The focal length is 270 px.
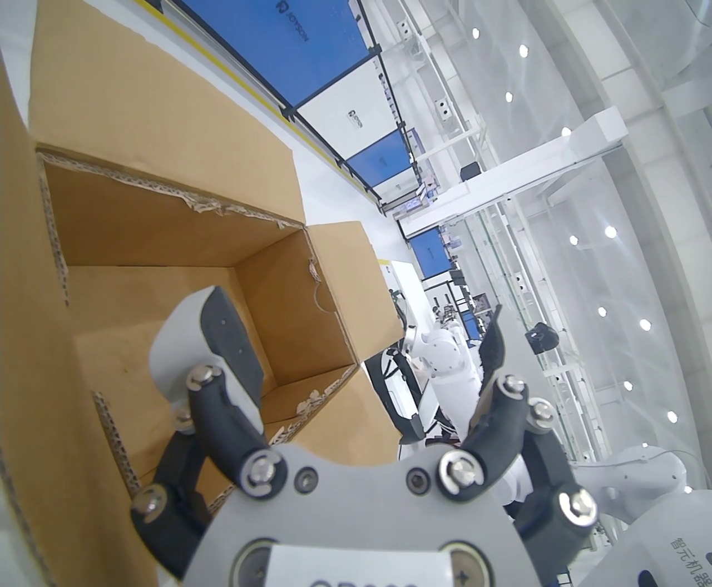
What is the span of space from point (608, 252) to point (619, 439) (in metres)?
4.239

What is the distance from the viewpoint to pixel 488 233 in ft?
20.758

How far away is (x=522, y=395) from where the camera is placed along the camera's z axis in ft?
0.253

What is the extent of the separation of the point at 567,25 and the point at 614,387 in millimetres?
6915

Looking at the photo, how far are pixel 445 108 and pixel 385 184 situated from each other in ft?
7.557

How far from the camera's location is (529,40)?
4176 mm

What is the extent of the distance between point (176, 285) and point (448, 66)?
24.733 feet

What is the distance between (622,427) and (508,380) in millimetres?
8341

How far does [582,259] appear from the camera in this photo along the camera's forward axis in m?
5.386

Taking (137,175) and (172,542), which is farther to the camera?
(137,175)

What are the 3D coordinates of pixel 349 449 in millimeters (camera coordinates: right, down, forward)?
(-15, 167, 279)

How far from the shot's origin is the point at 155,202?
0.213 meters

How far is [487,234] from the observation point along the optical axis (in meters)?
6.352

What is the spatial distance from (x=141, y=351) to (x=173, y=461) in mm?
276

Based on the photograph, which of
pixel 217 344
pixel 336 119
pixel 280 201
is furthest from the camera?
pixel 336 119

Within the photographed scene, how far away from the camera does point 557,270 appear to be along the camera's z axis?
571.2cm

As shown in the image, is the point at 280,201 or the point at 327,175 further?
the point at 327,175

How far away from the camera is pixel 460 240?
21.218 feet

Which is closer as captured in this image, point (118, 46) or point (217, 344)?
point (217, 344)

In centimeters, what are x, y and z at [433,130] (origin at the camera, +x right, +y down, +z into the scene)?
(149.0, -347.9, 558.6)

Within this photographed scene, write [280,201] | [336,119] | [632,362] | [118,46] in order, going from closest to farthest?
[118,46], [280,201], [336,119], [632,362]

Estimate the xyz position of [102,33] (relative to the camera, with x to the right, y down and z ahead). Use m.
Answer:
(-0.188, -0.186, 0.164)

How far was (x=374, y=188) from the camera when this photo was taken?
16.243 feet
